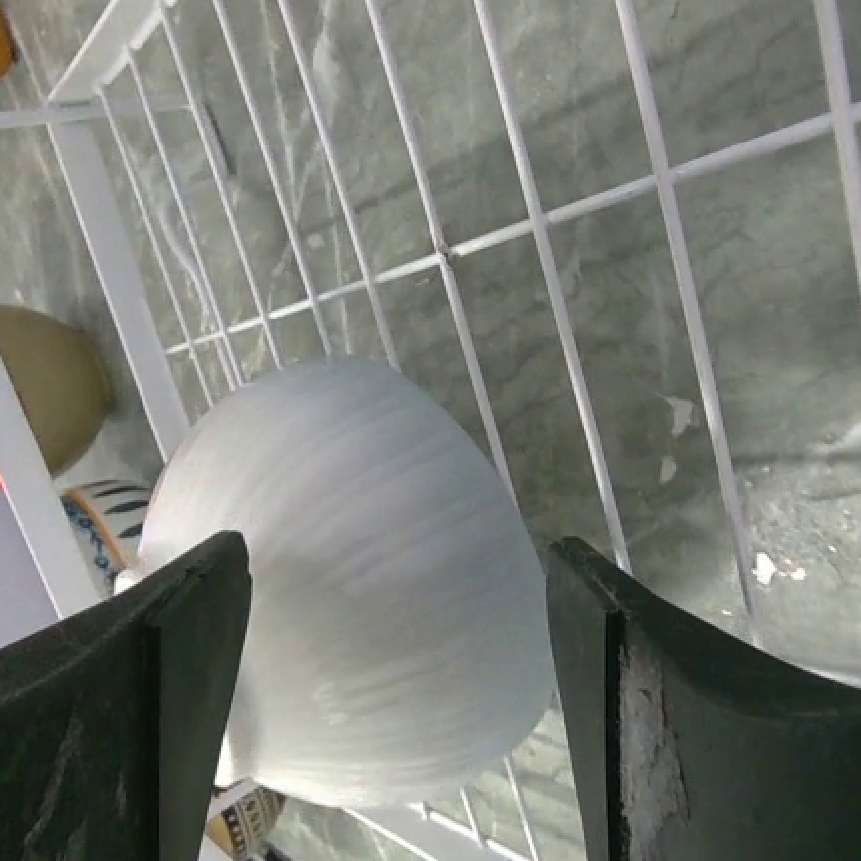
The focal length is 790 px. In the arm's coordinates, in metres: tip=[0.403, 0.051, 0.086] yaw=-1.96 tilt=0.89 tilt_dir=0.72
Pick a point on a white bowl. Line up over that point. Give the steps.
White bowl: pixel (355, 582)
Spot straight below the gripper: (467, 515)
Error right in the picture: about -0.007 m
Error up in the picture: about -0.009 m
Picture right, in the arm's axes = (cos(yaw), sin(yaw)) = (cos(-1.96), sin(-1.96)) = (-0.379, -0.925)
Picture up, in the arm's axes = (-sin(yaw), cos(yaw)) = (0.925, -0.379)
Move = error right * picture right + error up * picture up = -0.007 * (-0.379, -0.925) + (-0.009) * (0.925, -0.379) = (-0.006, 0.010) m
Goal = tip + move = (0.403, 0.051) + (-0.006, 0.010) = (0.397, 0.061) m
Distance to move = sqrt((-0.006)^2 + 0.010^2) = 0.012 m
Lined up already (within 0.02 m)? 0.012 < 0.02, so yes
